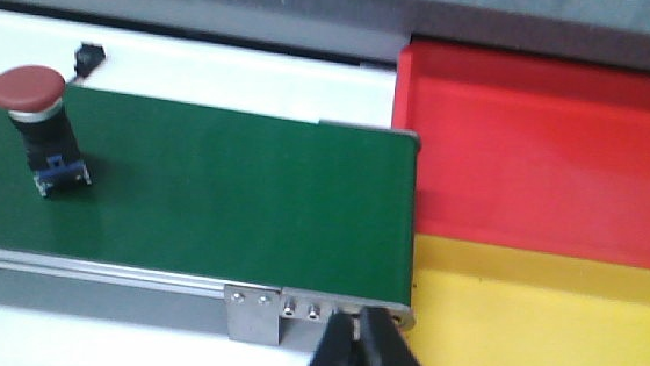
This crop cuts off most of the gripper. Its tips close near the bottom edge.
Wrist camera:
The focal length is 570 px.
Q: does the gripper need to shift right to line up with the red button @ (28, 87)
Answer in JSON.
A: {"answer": false}
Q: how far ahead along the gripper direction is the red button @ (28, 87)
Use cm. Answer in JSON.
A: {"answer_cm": 20.2}
